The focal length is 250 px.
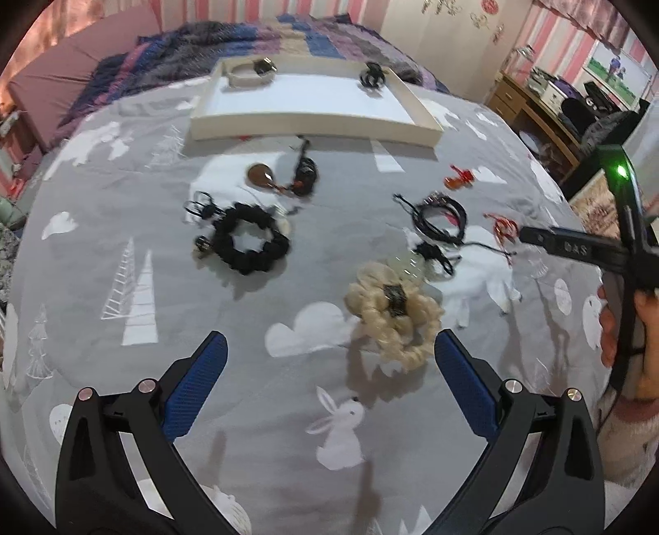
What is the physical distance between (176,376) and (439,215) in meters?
0.271

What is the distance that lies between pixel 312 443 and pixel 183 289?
14.9cm

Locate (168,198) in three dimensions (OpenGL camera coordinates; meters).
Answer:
(-0.158, 0.063, -0.208)

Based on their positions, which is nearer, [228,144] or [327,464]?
[327,464]

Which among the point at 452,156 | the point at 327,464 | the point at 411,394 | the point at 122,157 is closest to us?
the point at 327,464

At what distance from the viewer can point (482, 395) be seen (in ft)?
0.210

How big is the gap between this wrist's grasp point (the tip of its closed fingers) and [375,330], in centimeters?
3.7

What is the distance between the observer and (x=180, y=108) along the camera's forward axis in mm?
281

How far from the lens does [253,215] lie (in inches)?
8.07

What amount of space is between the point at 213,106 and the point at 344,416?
39.8 centimetres

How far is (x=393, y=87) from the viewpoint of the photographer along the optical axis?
0.385 m

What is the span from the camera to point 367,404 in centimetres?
16.1

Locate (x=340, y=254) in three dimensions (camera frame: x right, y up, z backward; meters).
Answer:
(0.009, 0.007, -0.213)

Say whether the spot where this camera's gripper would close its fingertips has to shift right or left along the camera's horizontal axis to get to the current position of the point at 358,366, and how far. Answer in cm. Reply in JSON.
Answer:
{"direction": "right", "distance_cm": 2.1}

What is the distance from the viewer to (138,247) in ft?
0.592

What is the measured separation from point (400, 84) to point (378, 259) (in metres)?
0.359

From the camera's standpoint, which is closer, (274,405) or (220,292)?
(274,405)

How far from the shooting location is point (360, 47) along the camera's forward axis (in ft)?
3.666

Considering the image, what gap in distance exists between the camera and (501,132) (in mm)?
438

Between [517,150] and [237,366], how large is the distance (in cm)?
63.1

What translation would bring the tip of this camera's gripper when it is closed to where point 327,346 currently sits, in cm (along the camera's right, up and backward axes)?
(-0.1, -2.6, -4.6)

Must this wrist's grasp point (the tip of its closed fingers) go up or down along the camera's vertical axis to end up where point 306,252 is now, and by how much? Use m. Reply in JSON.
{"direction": "up", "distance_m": 0.043}

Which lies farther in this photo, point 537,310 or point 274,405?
point 537,310

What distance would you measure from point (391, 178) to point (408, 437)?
0.833ft

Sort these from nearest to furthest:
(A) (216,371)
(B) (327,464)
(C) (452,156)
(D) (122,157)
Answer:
(A) (216,371)
(B) (327,464)
(D) (122,157)
(C) (452,156)

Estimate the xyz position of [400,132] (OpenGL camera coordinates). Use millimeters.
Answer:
(92, 169, -292)

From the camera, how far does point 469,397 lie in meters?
0.072
